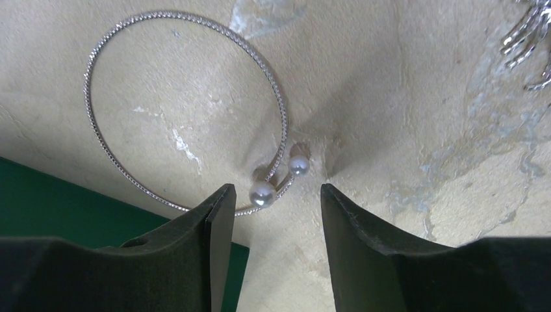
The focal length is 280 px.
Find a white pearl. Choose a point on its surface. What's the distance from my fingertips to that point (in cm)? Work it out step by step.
Where the fingertips would meet: pixel (277, 189), depth ≈ 15.0 cm
White pearl: pixel (262, 193), depth ≈ 15.4 cm
Ahead = object depth - fingertip depth = 15.4 - 15.0 = 0.4 cm
Right of the fingertips ≈ -0.8 cm
Down from the fingertips ≈ 0.3 cm
Straight-line distance = √(ahead² + right² + down²) = √(0.4² + (-0.8)² + 0.3²) = 0.9 cm
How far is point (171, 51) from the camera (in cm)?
12.9
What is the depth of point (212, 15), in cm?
12.0
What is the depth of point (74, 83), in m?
0.14
